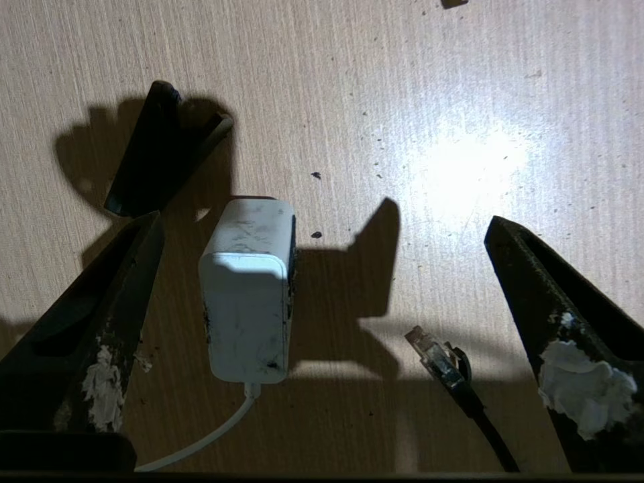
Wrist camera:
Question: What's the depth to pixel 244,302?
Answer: Its depth is about 14.0 cm.

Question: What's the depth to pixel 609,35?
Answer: Its depth is about 17.8 cm.

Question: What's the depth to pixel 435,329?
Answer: Its depth is about 20.1 cm.

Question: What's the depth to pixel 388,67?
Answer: Its depth is about 17.7 cm.

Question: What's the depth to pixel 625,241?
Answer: Its depth is about 19.7 cm.

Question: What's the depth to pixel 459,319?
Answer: Its depth is about 20.1 cm.

